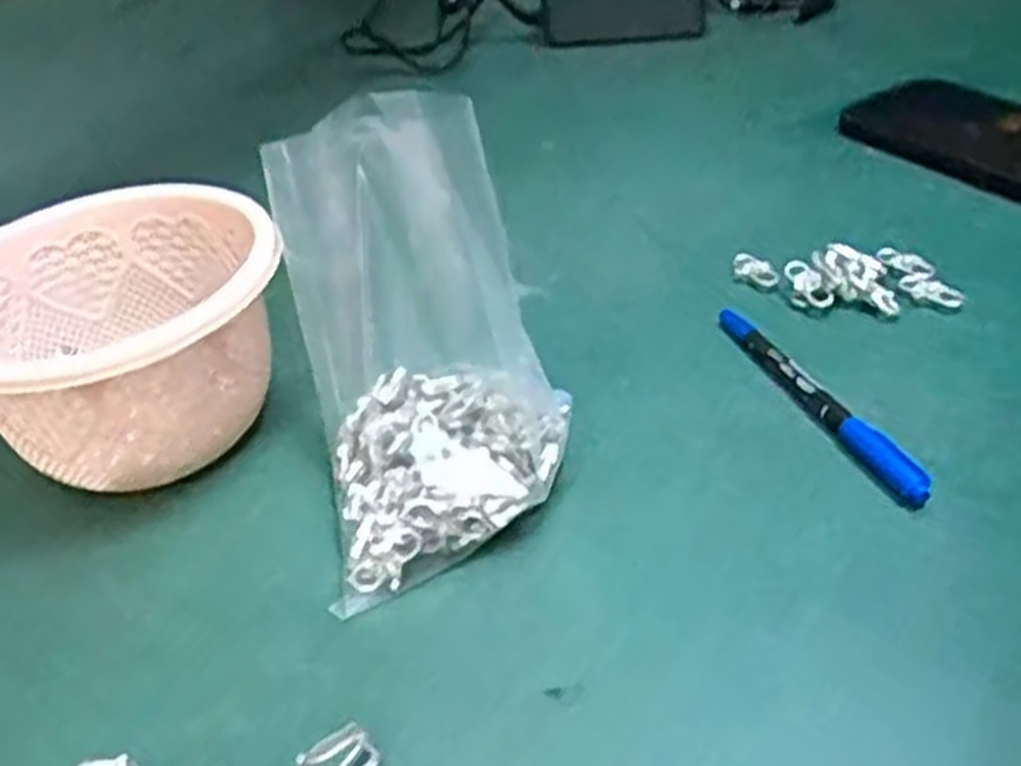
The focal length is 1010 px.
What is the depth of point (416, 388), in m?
0.333
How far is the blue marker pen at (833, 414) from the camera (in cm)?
42.3
